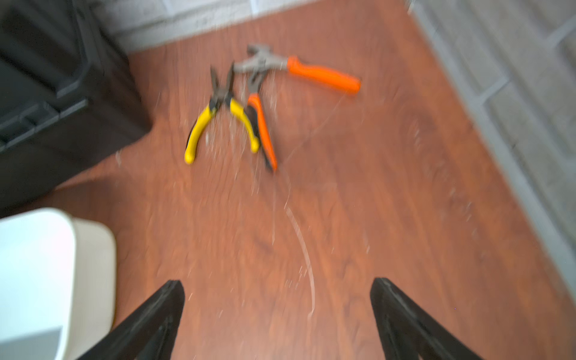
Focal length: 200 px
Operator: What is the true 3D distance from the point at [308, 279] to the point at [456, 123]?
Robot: approx 27.4 centimetres
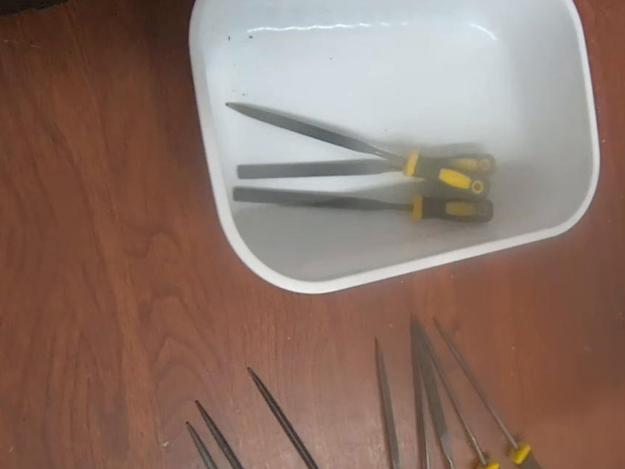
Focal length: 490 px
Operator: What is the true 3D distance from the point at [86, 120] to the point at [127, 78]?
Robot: approx 3.1 centimetres
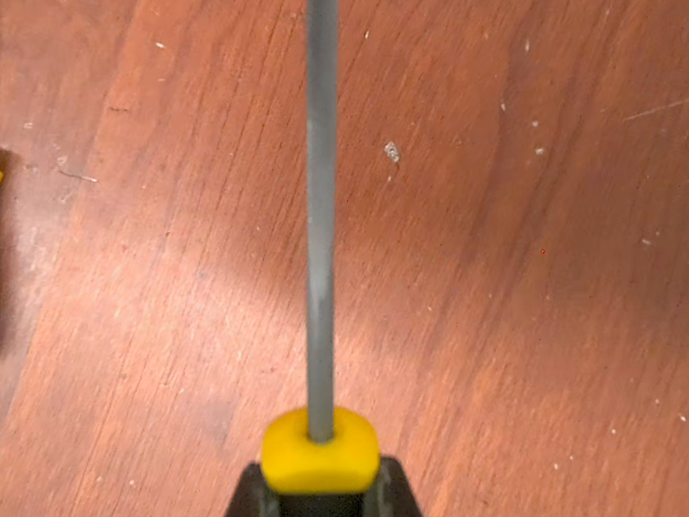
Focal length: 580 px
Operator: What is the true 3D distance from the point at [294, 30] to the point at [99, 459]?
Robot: approx 14.0 centimetres
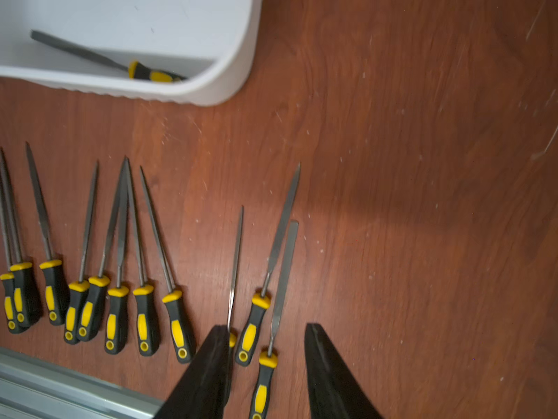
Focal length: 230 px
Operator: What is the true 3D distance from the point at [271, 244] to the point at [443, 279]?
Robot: approx 14.8 centimetres
